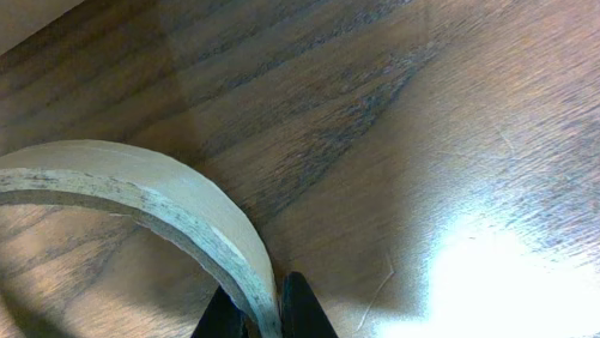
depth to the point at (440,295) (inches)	4
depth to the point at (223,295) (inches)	3
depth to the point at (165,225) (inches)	3
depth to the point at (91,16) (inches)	4
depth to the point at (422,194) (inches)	4
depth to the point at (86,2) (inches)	4
